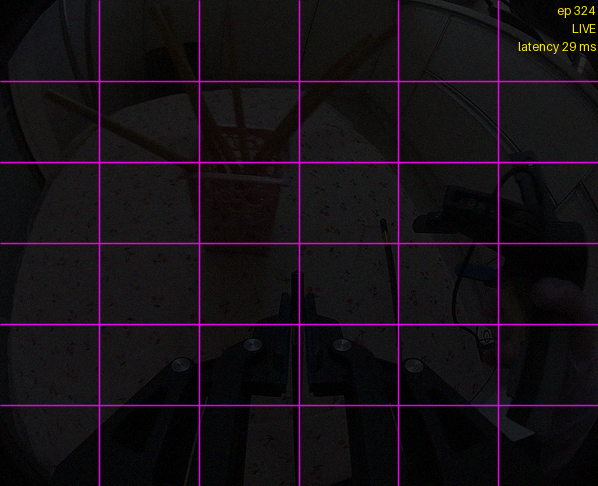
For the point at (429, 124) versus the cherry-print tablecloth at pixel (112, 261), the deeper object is the point at (429, 124).
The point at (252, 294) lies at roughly 20.5 centimeters from the camera.
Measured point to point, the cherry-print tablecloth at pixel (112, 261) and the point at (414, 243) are 36.3 centimeters apart.
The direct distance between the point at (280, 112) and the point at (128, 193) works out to 29.3 centimeters.
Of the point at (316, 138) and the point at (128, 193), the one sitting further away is the point at (316, 138).
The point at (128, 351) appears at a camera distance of 14.7 centimeters.
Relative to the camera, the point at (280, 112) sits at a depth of 37.6 centimeters.
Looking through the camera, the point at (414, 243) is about 28.1 centimeters away.
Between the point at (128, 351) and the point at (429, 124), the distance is 103.0 centimeters.
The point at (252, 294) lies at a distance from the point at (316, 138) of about 27.1 centimeters.
